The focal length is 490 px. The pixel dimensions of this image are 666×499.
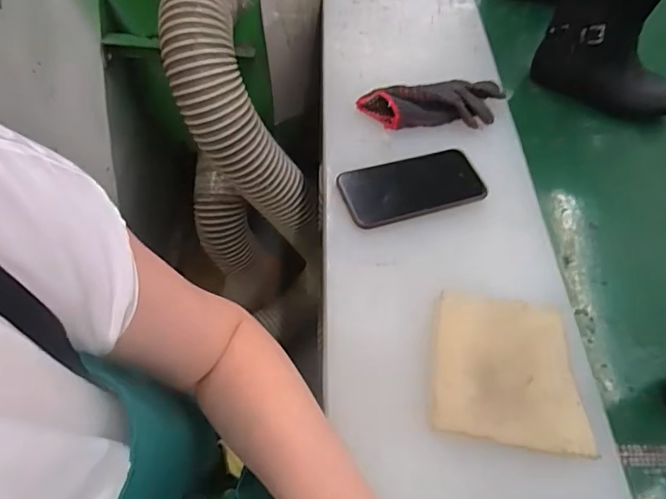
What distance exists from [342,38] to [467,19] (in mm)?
206

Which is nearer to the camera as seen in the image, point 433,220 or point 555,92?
point 433,220

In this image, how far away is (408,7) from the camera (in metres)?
0.735

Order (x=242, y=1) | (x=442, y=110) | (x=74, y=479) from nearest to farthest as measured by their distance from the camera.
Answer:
1. (x=74, y=479)
2. (x=442, y=110)
3. (x=242, y=1)

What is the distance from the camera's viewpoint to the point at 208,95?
2.352 feet

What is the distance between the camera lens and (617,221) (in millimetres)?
636

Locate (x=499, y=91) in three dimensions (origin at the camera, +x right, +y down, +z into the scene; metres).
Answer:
(0.223, -0.212, 0.656)

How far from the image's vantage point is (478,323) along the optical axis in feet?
1.505

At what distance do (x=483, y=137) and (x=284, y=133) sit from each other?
0.518 m

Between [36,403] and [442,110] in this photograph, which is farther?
[442,110]

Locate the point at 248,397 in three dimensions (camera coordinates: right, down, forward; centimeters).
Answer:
(-5.7, 9.9, 32.9)

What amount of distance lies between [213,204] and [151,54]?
0.295m

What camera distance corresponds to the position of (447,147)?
575mm

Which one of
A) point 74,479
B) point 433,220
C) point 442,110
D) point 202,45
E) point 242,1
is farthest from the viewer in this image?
point 242,1

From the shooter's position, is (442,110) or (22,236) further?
(442,110)

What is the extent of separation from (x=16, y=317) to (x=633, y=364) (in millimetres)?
550

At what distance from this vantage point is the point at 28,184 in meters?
0.213

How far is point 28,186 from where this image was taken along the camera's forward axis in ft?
0.697

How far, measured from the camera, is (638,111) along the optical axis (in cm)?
71.2

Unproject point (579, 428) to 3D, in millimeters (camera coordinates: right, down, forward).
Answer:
(206, 150, 409)

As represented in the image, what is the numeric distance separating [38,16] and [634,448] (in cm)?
106.7

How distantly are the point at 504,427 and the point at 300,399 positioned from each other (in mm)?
180

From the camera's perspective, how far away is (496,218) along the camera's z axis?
53.7cm
